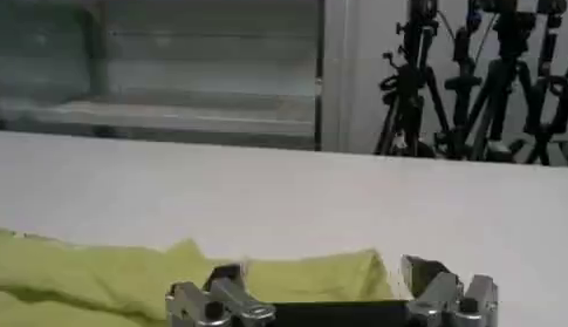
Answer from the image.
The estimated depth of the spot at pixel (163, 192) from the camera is forty-nine centimetres.
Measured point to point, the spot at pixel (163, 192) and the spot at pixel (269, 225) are sixteen centimetres apart.
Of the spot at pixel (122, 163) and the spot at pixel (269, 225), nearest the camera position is the spot at pixel (269, 225).
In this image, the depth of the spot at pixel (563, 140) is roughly one hundred twenty-two centimetres.
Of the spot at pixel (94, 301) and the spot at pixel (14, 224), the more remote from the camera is the spot at pixel (14, 224).
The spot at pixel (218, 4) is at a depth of one hundred forty-one centimetres.
